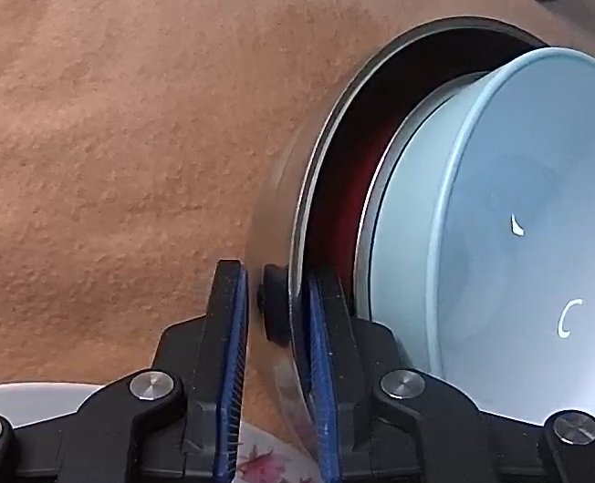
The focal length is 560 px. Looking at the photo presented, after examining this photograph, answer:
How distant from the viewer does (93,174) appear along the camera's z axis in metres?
0.160

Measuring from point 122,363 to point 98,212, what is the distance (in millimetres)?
46

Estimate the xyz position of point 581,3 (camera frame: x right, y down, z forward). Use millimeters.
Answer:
(178, -137, 287)

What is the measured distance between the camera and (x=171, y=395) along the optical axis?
0.258 ft

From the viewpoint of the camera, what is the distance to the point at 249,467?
14.9 cm

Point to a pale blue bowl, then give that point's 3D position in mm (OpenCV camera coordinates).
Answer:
(534, 245), at (67, 3, 150)

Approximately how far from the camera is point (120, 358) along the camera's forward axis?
0.159 m

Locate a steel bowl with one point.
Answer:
[288,183]

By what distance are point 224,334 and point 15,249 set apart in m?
0.088

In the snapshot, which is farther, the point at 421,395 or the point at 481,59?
the point at 481,59

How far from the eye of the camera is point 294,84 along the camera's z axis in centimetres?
19.5

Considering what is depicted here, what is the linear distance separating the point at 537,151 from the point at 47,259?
0.462 feet

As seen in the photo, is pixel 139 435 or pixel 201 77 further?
pixel 201 77

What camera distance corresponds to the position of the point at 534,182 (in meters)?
0.145

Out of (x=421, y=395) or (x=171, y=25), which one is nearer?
(x=421, y=395)

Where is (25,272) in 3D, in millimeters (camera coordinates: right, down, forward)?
(-78, 12, 148)

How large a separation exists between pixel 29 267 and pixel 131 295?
0.032 metres

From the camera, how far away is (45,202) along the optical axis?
0.153 m

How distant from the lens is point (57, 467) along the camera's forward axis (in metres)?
0.068
